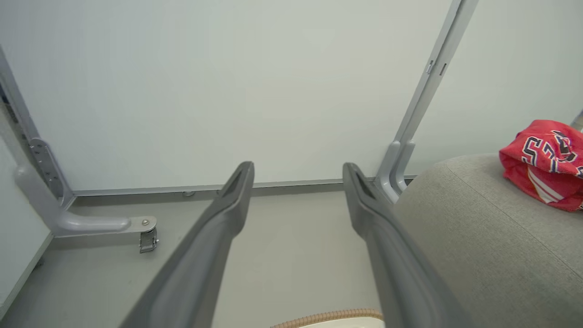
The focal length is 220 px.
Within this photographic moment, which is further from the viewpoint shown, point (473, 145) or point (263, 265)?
point (473, 145)

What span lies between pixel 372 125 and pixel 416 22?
0.951 feet

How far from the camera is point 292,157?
697 mm

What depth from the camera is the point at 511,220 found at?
1.195 ft

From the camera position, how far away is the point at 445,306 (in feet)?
0.18

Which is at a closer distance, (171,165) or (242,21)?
(242,21)

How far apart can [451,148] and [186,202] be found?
1023mm

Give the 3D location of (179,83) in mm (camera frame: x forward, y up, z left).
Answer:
(495, 204, 263)

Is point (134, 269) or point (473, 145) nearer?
point (134, 269)

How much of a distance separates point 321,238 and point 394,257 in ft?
2.12

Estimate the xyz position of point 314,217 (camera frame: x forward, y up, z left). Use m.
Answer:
(0.758, -0.156, -0.073)

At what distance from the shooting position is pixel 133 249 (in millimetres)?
564

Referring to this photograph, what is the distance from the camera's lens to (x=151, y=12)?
408mm

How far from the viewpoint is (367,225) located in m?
0.09

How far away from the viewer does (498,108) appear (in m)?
0.80

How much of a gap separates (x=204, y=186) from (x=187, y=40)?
0.40 meters

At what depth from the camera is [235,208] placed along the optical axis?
0.09 meters

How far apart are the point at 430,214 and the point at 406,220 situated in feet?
0.24

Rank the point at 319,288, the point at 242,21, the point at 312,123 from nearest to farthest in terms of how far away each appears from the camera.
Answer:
the point at 242,21, the point at 319,288, the point at 312,123

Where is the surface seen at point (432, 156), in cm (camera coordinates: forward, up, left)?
(87.0, 5.9, -55.8)

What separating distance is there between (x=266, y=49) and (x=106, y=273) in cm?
65.9

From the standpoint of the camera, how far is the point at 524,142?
15.18 inches

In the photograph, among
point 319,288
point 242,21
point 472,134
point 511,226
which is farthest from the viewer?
point 472,134
